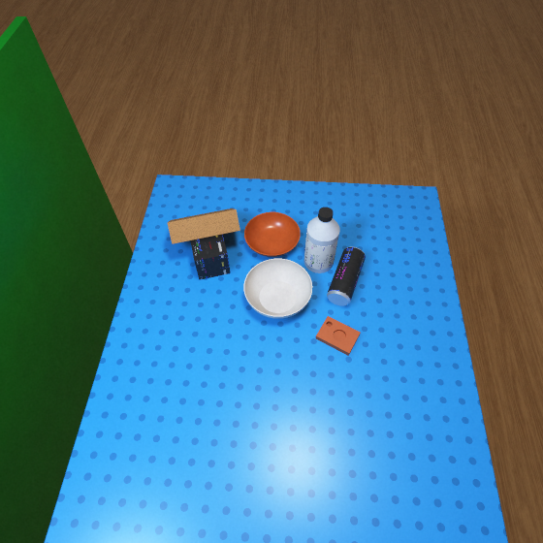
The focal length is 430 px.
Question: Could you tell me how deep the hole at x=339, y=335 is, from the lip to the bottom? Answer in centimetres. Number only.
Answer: 0.6

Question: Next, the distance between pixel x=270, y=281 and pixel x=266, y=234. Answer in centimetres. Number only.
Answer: 14.0

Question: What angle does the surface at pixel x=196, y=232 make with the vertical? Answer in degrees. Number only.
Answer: 45

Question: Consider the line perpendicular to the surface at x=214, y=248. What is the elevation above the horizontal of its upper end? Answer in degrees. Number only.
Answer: 90

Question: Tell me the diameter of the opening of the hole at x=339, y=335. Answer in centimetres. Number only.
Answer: 2.8

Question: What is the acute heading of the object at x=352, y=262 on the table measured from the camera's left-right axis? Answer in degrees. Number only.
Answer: 68

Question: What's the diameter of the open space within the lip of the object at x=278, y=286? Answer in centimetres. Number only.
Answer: 14.4

